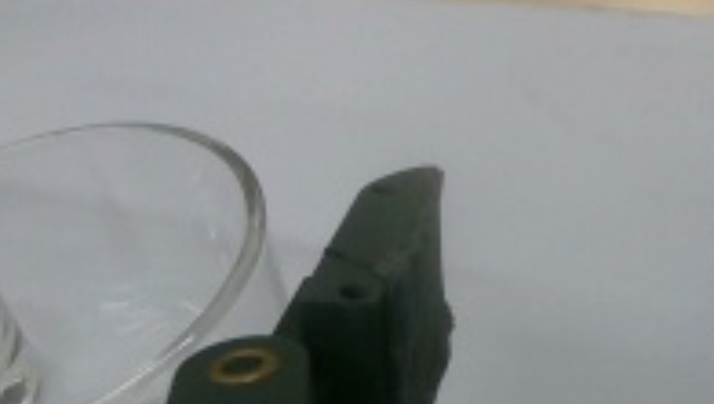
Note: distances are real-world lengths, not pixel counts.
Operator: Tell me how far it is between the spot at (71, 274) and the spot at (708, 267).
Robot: 16.1 centimetres
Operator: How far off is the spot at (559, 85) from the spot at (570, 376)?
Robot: 13.6 centimetres
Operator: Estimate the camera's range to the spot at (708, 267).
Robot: 21.3 centimetres
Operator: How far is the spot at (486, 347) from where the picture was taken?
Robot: 20.8 centimetres
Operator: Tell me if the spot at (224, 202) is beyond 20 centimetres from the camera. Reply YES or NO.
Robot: NO
